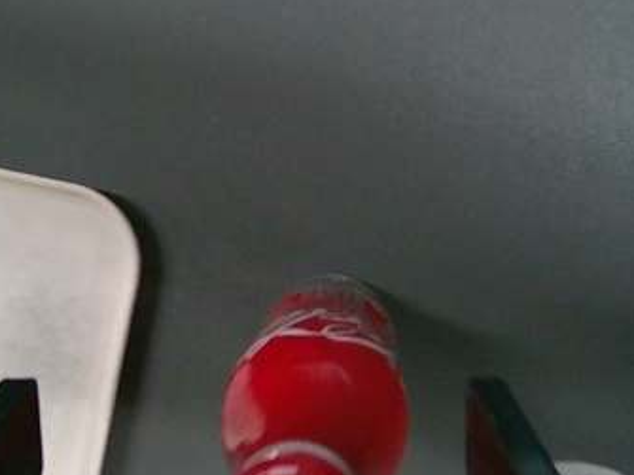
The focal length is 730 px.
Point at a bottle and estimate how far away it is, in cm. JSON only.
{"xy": [313, 402], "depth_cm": 16.7}
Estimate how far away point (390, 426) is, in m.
0.176
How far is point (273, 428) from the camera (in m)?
0.161
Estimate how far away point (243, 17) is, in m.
0.316
